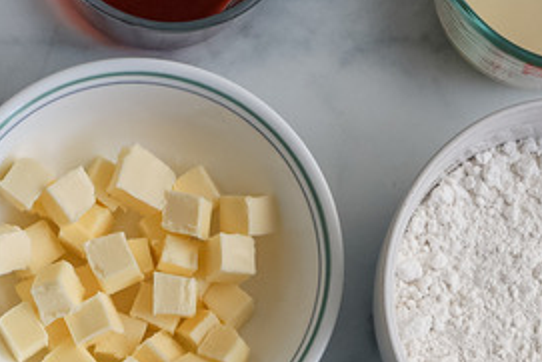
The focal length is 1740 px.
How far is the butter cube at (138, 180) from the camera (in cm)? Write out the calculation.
Opposite edges: (116, 163), (171, 190)
Real span ≈ 2.3 cm
Span in pixels = √((171 - 116)² + (190 - 163)²) = 61 px
Depth = focal length × real span / span in pixels = 1740 × 2.3 / 61 = 65.6 cm
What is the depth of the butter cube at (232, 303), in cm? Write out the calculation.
Opposite edges: (210, 285), (246, 321)
Real span ≈ 2.0 cm
Span in pixels = √((246 - 210)² + (321 - 285)²) = 51 px
Depth = focal length × real span / span in pixels = 1740 × 2.0 / 51 = 68.2 cm
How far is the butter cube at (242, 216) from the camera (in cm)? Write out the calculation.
Opposite edges: (216, 216), (276, 216)
Real span ≈ 2.3 cm
Span in pixels = 276 - 216 = 60 px
Depth = focal length × real span / span in pixels = 1740 × 2.3 / 60 = 66.7 cm
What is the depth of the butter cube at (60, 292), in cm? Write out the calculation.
Opposite edges: (33, 303), (80, 280)
Real span ≈ 2.0 cm
Span in pixels = √((80 - 33)² + (303 - 280)²) = 52 px
Depth = focal length × real span / span in pixels = 1740 × 2.0 / 52 = 66.9 cm
